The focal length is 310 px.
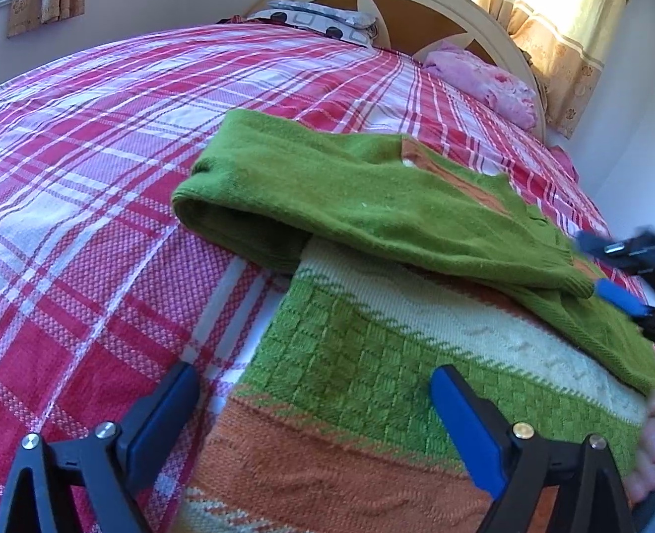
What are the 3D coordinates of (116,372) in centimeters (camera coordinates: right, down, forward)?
(-7.5, 3.7, 8.4)

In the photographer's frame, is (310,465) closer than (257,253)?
Yes

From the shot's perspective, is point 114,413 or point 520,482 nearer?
point 520,482

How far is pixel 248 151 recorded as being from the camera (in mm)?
150

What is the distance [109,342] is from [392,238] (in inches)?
5.02

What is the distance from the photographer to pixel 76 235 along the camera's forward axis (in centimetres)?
11.0

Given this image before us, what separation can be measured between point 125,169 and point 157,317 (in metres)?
0.113

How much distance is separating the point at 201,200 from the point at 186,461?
10.7 centimetres

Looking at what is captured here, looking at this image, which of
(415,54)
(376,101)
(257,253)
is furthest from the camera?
(415,54)

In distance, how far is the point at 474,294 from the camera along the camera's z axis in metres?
0.147

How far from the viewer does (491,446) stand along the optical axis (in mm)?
63

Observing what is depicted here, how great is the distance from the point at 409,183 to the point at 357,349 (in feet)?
0.398

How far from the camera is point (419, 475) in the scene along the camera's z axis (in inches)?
3.21

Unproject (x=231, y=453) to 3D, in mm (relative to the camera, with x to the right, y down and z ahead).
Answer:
(-26, 52, 70)

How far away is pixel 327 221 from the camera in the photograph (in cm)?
12.5

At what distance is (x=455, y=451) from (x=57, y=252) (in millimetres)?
190

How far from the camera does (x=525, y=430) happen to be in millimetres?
64

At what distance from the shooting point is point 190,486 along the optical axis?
6.1 centimetres

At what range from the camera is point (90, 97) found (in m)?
0.217

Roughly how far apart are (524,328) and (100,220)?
23.2cm

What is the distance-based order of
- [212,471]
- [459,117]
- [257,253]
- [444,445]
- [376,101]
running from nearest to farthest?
1. [212,471]
2. [444,445]
3. [257,253]
4. [376,101]
5. [459,117]

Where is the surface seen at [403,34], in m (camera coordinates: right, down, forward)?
(0.426, -1.257, 1.257)

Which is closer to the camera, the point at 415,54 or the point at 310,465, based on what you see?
the point at 310,465
